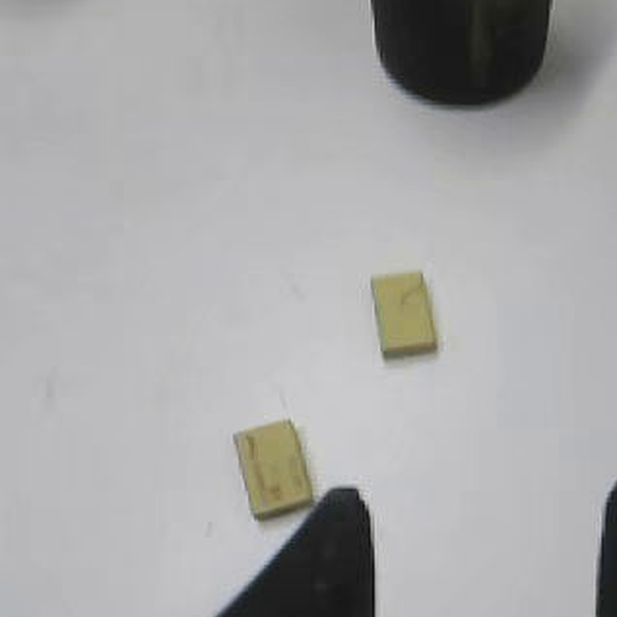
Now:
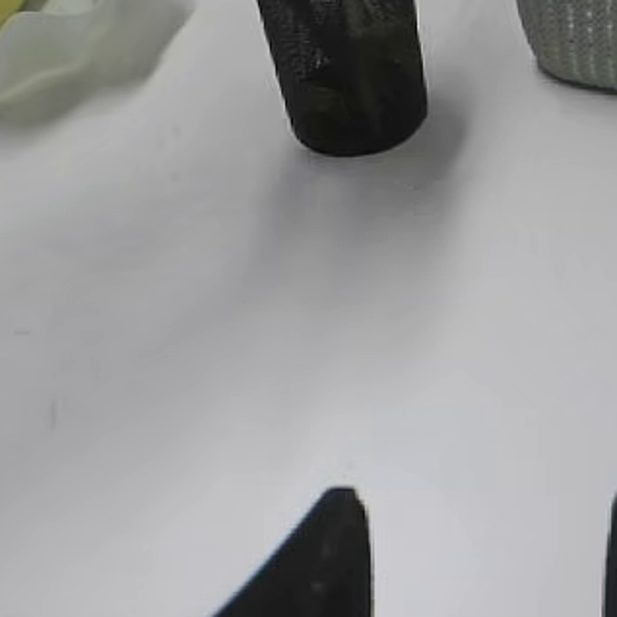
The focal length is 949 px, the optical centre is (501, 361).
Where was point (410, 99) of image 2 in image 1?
[526, 50]
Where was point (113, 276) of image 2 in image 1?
[145, 214]
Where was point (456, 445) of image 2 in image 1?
[502, 534]
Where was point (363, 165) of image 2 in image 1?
[456, 121]
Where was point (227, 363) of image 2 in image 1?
[261, 365]
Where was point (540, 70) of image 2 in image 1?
out of view
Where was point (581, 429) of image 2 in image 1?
out of view
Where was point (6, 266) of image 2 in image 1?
[24, 171]
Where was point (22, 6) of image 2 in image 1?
out of view
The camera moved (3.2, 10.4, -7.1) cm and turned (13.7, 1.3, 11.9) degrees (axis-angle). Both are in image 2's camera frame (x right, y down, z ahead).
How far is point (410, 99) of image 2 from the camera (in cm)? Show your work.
In image 1: (526, 50)
Lens distortion: small
With the camera's turn undone = (526, 50) rotated by (-13.7, -1.3, -11.9) degrees = (465, 289)
Disparity in y = 289 - 99 = 190 px
Pixels from centre = 289 - 361 = -72 px
Depth = (focal length * move down - pixels from centre * move ahead) / disparity = (949 * 10.4 - (-72) * (-7.1)) / 190 = (9869.6 - 511.2) / 190 = 9358.4 / 190 = 49.3 cm
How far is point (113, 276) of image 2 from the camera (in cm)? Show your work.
In image 1: (145, 214)
Lens distortion: small
With the camera's turn undone = (145, 214) rotated by (-13.7, -1.3, -11.9) degrees = (121, 520)
Disparity in y = 520 - 276 = 244 px
Pixels from centre = 520 - 361 = 159 px
Depth = (focal length * move down - pixels from centre * move ahead) / disparity = (949 * 10.4 - 159 * (-7.1)) / 244 = (9869.6 - (-1128.9)) / 244 = 10998.5 / 244 = 45.1 cm
